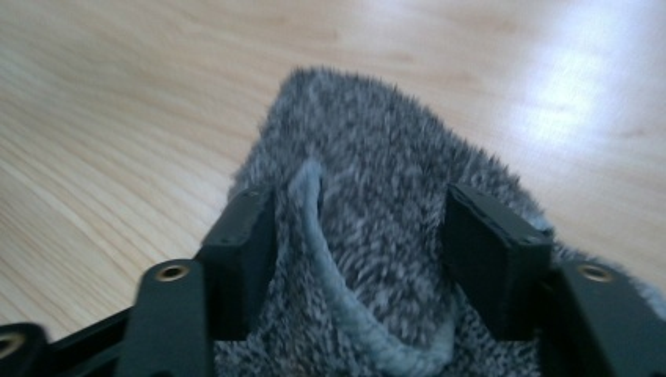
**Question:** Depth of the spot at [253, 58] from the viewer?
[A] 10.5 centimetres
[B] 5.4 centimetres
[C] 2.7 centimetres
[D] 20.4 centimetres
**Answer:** D

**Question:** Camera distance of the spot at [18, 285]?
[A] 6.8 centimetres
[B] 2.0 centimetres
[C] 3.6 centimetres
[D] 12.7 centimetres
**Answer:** D

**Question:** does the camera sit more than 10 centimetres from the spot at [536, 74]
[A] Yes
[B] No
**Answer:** A

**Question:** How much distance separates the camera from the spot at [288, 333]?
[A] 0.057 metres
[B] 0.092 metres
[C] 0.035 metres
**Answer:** B

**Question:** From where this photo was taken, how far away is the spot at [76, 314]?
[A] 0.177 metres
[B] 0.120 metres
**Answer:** B

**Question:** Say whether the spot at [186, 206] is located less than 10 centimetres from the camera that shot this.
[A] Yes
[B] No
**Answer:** B

